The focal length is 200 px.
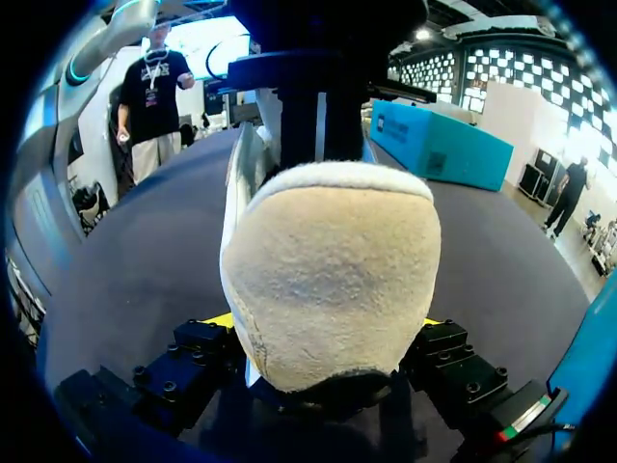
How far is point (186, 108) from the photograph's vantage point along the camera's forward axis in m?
2.538

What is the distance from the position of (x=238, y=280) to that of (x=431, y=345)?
0.243ft

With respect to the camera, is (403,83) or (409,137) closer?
(403,83)

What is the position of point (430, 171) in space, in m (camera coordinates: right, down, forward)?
(0.220, -0.134, 0.356)

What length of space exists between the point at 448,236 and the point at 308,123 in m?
0.216

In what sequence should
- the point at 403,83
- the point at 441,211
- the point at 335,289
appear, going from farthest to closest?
the point at 441,211, the point at 403,83, the point at 335,289

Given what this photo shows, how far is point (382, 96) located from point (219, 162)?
40.5 cm

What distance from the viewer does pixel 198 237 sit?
0.652ft

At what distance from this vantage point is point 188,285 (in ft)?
0.490

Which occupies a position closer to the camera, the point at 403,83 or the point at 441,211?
the point at 403,83

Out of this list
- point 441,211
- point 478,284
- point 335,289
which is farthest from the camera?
point 441,211

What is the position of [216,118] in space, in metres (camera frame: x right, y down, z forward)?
(-2.124, -2.388, 3.157)

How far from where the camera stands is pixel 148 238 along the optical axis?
19.1 cm

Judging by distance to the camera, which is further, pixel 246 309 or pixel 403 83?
pixel 403 83

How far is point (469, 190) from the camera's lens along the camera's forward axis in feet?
1.173

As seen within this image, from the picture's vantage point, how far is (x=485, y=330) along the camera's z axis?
0.400ft

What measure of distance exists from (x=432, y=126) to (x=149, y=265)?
476 millimetres

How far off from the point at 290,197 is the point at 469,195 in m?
0.438

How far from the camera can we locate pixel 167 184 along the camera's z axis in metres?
0.313

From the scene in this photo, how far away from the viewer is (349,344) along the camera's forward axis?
5.1cm

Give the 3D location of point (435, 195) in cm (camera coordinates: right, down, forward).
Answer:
(19.9, -7.4, 31.3)

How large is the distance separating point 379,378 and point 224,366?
0.060m

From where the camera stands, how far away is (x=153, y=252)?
174mm
